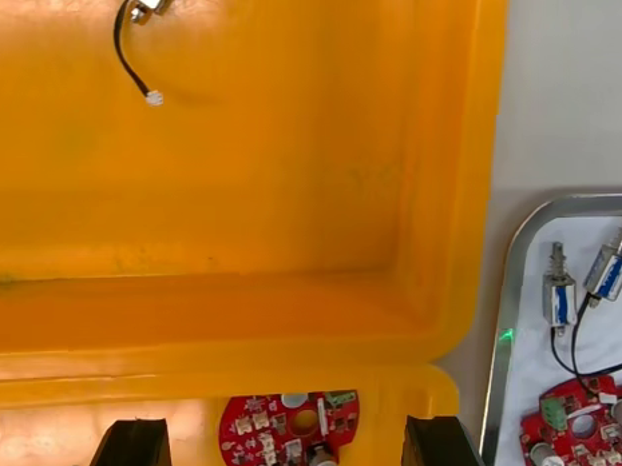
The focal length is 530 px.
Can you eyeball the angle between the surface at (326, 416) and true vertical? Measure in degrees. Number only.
82
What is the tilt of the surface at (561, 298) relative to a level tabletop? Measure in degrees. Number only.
14
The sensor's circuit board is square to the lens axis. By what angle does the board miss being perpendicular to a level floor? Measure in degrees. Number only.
68
